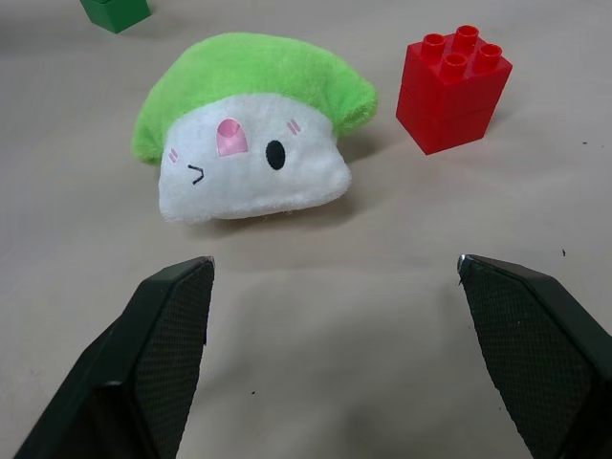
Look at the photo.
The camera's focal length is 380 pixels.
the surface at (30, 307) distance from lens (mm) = 131
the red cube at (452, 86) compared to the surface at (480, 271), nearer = surface at (480, 271)
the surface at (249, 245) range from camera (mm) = 145
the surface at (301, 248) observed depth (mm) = 144
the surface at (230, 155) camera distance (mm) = 128
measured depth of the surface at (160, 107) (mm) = 145
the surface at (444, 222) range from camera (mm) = 150
